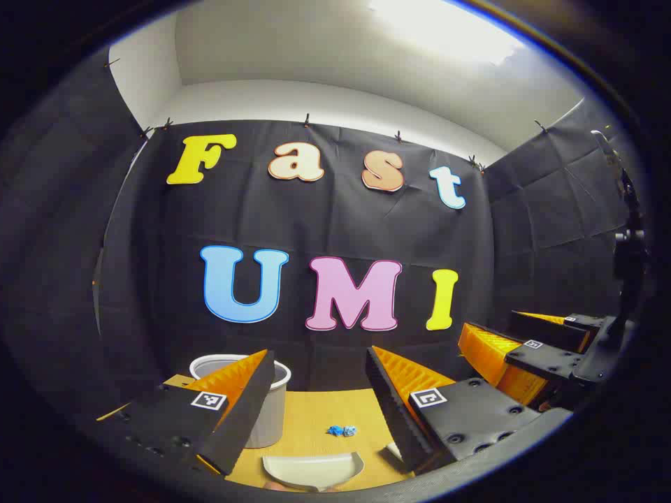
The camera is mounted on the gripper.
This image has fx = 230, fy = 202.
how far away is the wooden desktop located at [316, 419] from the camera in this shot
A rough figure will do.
48 cm
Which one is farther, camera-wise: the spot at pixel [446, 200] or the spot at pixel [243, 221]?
The spot at pixel [446, 200]
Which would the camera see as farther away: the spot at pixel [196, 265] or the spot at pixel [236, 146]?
The spot at pixel [236, 146]
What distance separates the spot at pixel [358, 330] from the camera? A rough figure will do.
74 cm
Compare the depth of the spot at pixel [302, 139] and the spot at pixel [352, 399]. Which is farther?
The spot at pixel [302, 139]
